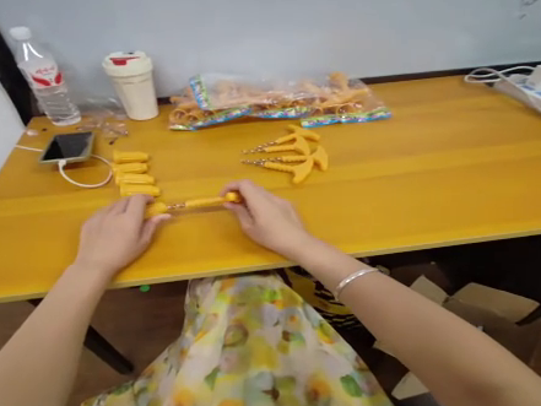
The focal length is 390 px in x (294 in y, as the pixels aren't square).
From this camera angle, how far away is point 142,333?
1.145 meters

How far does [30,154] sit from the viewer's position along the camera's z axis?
0.663 meters

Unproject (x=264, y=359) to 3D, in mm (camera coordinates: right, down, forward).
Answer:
(-7, 244, 448)

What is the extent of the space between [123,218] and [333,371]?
36.3 centimetres

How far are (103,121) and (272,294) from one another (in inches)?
21.39

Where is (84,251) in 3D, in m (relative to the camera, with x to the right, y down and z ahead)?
(-0.210, 0.073, 0.417)

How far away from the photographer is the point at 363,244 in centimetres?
52.3

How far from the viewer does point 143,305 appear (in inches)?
46.89

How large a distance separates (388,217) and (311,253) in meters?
0.179

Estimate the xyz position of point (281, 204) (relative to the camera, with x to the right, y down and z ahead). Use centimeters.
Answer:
(1.1, 0.3, 44.7)

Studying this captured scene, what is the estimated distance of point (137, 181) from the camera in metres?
0.562

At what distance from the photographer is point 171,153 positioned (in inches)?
25.85

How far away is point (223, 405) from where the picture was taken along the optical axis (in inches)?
15.55

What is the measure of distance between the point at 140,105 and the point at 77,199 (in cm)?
28.4

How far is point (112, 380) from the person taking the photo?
39.71 inches

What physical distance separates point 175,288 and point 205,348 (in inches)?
30.01

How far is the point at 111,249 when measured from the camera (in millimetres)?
412
